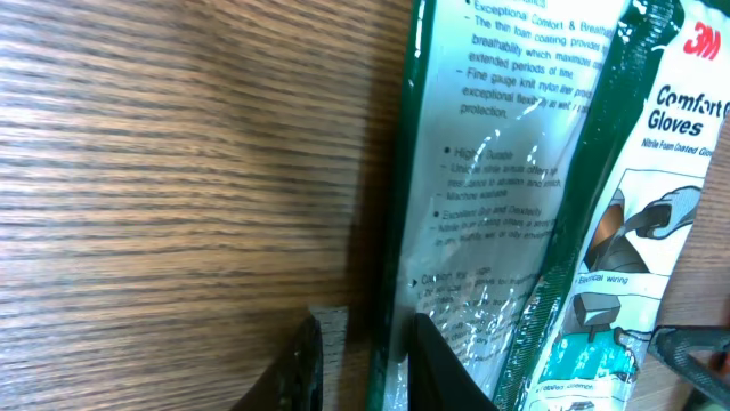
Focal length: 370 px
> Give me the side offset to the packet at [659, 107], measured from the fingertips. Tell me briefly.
For the packet at [659, 107]: 9.2 centimetres right.
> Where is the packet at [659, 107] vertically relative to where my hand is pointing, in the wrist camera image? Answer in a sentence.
The packet at [659, 107] is 5.0 centimetres up.
